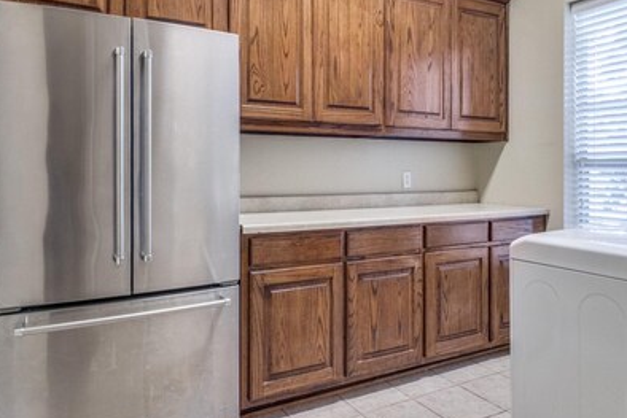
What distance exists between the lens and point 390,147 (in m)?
3.33

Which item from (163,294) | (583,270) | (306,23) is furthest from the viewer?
(306,23)

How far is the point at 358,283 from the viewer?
2.56 meters

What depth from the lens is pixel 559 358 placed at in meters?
1.31

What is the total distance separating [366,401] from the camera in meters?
2.57

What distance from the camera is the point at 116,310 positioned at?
194 cm

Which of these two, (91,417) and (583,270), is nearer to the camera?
(583,270)

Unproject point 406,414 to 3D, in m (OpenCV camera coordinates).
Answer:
(0.46, 0.99, 2.44)

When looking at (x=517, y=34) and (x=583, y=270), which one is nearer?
(x=583, y=270)

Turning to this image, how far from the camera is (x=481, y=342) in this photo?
9.88 feet

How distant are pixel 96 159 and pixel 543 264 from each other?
1.61 meters

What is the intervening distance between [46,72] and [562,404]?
1.99 metres

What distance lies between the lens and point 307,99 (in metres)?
2.60

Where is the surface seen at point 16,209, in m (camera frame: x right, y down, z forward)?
(-1.07, -0.01, 1.75)

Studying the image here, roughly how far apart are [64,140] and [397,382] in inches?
82.6

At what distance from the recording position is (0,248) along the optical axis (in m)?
1.75

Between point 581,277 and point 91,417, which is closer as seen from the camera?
point 581,277

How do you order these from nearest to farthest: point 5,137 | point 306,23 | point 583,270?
1. point 583,270
2. point 5,137
3. point 306,23

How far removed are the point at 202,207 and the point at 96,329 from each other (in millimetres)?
612

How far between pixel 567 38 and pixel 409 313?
6.61 feet

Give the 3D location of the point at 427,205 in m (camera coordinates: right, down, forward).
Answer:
(0.83, -0.03, 3.46)

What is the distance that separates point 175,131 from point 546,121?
95.9 inches

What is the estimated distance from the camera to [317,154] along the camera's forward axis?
3.07 meters
